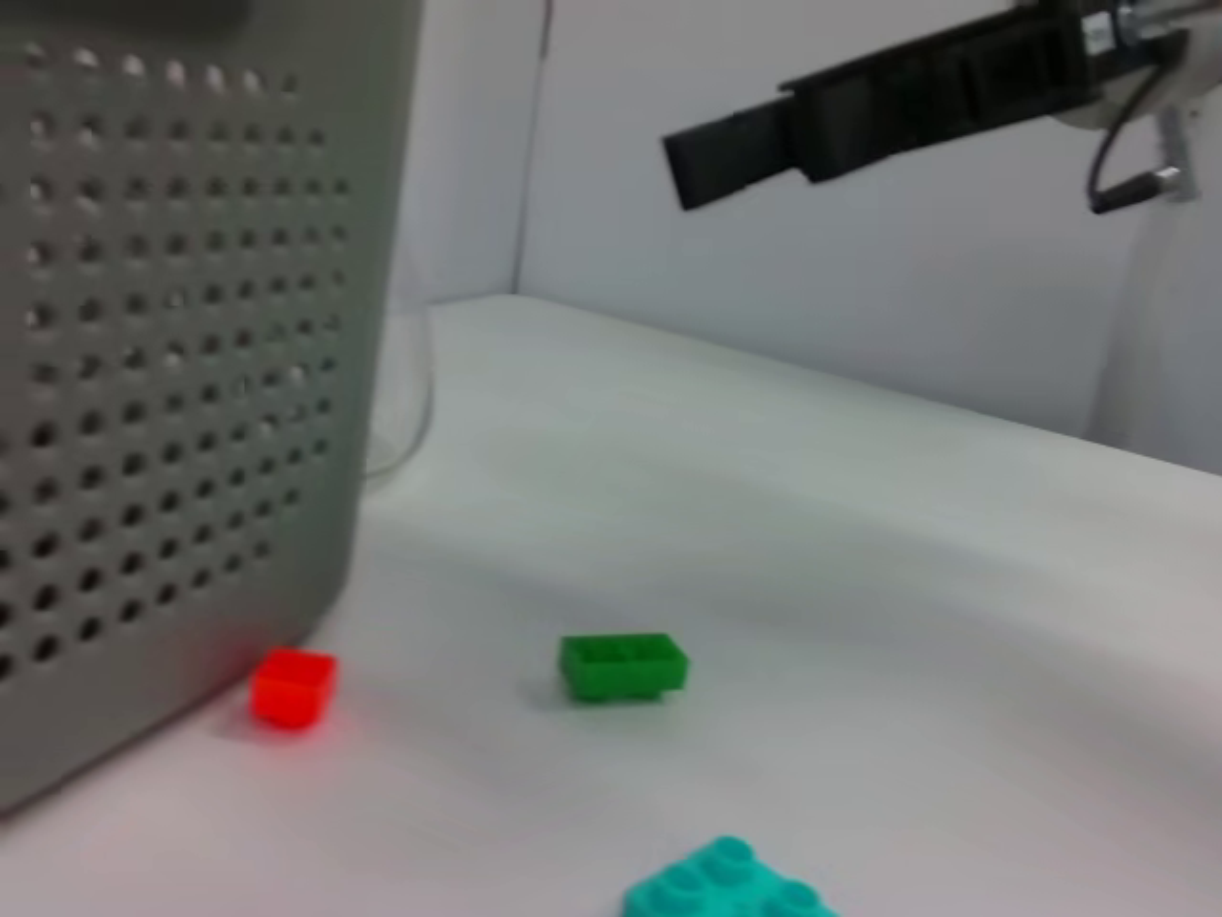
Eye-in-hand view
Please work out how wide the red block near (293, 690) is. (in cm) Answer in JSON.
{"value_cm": 1.9}
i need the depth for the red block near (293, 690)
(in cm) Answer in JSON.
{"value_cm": 26.6}
